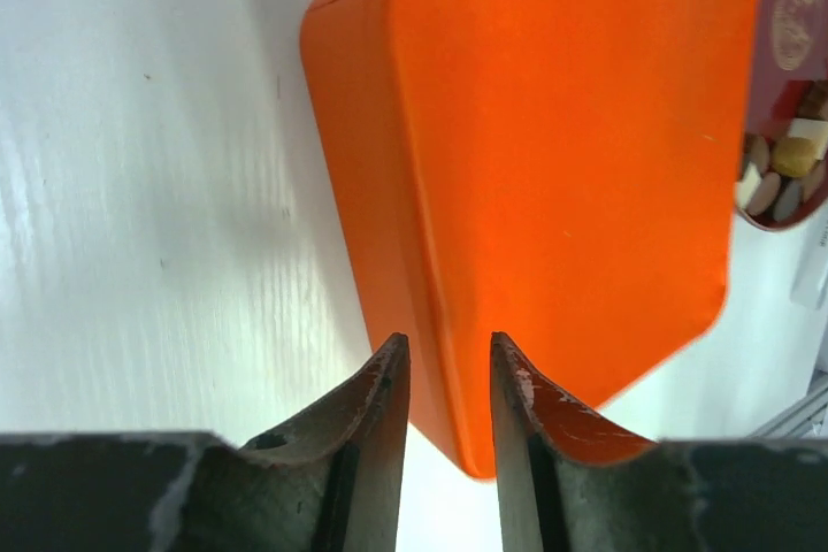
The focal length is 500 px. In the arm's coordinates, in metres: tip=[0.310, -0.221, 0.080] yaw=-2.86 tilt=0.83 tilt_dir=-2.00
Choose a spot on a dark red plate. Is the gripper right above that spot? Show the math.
Dark red plate: pixel (825, 39)
Spot straight below the gripper: (443, 337)
Offset right in the image: about 0.371 m
Offset up in the image: about 0.124 m
Image right, in the arm's axes = (cos(yaw), sin(yaw)) = (cos(-2.86), sin(-2.86)) = (-0.961, -0.278)
Image up, in the arm's axes = (-sin(yaw), cos(yaw)) = (0.278, -0.961)
Move = offset right * image right + offset up * image up = 0.371 * (-0.961, -0.278) + 0.124 * (0.278, -0.961) = (-0.322, -0.222) m
Target = tip + move = (0.310, -0.221) + (-0.322, -0.222) = (-0.012, -0.443) m
Distance to move = sqrt((-0.322)^2 + (-0.222)^2) = 0.391 m
Lined up (within 0.02 m)? 0.391 >= 0.02, so no
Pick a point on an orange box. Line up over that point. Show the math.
Orange box: pixel (530, 121)
Spot straight below the gripper: (443, 337)
Offset right in the image: about 0.029 m
Offset up in the image: about 0.064 m
Image right, in the arm's axes = (cos(yaw), sin(yaw)) = (cos(-2.86), sin(-2.86)) = (-0.961, -0.278)
Image up, in the arm's axes = (-sin(yaw), cos(yaw)) = (0.278, -0.961)
Move = offset right * image right + offset up * image up = 0.029 * (-0.961, -0.278) + 0.064 * (0.278, -0.961) = (-0.010, -0.070) m
Target = tip + move = (0.310, -0.221) + (-0.010, -0.070) = (0.300, -0.291) m
Distance to move = sqrt((-0.010)^2 + (-0.070)^2) = 0.071 m
Already lined up (within 0.02 m)? 0.071 >= 0.02, so no
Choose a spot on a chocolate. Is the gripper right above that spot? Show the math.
Chocolate: pixel (825, 97)
Spot straight below the gripper: (443, 337)
Offset right in the image: about 0.357 m
Offset up in the image: about 0.083 m
Image right, in the arm's axes = (cos(yaw), sin(yaw)) = (cos(-2.86), sin(-2.86)) = (-0.961, -0.278)
Image up, in the arm's axes = (-sin(yaw), cos(yaw)) = (0.278, -0.961)
Move = offset right * image right + offset up * image up = 0.357 * (-0.961, -0.278) + 0.083 * (0.278, -0.961) = (-0.320, -0.179) m
Target = tip + move = (0.310, -0.221) + (-0.320, -0.179) = (-0.010, -0.400) m
Distance to move = sqrt((-0.320)^2 + (-0.179)^2) = 0.367 m
Lined up (within 0.02 m)? 0.367 >= 0.02, so no
